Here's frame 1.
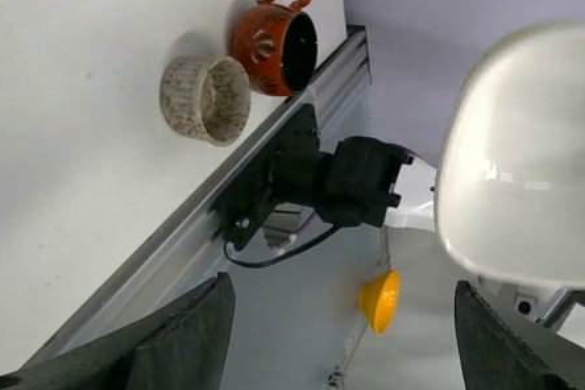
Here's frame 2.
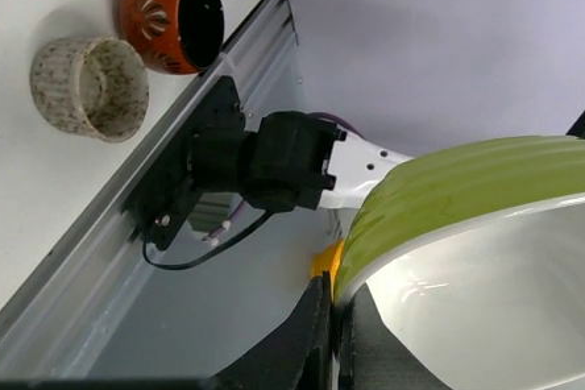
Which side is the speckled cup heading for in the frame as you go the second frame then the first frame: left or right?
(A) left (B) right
(B) right
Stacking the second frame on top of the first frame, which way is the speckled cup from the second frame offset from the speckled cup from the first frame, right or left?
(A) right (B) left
(B) left
